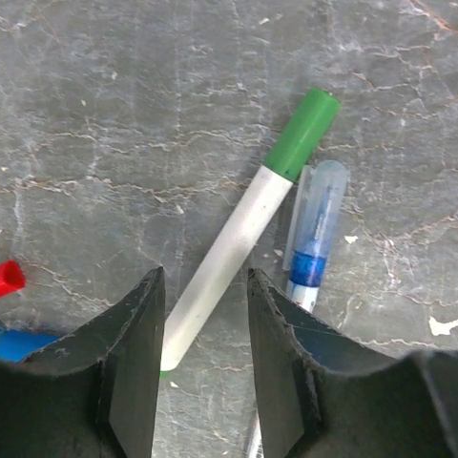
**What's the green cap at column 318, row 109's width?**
1.2 cm

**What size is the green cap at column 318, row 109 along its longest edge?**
3.0 cm

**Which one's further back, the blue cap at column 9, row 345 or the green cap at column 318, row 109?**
the blue cap

